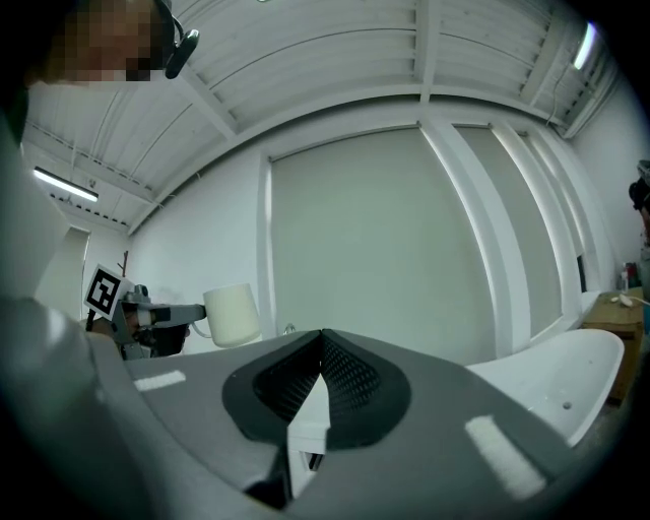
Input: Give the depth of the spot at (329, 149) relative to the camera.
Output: ~1.43 m
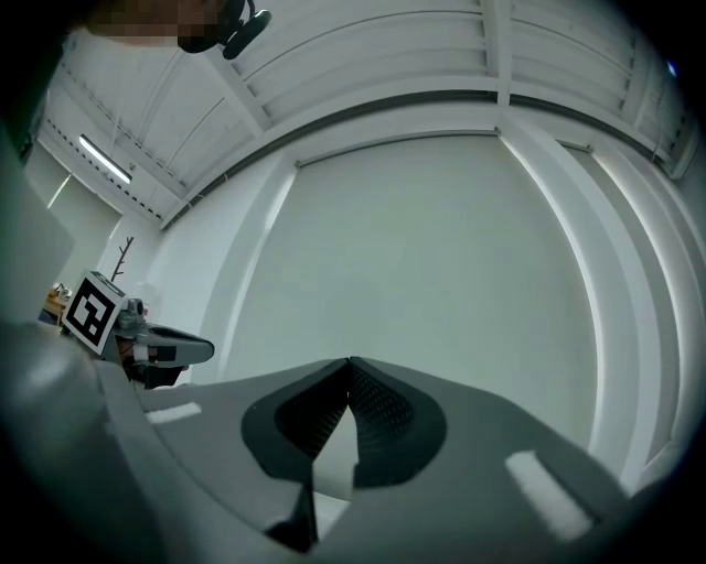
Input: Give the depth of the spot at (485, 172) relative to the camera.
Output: ~0.69 m
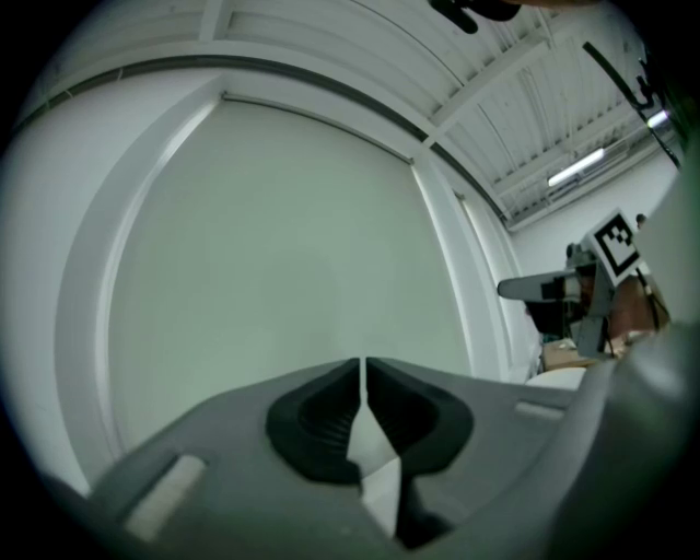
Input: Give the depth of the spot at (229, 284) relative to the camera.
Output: ~0.36 m
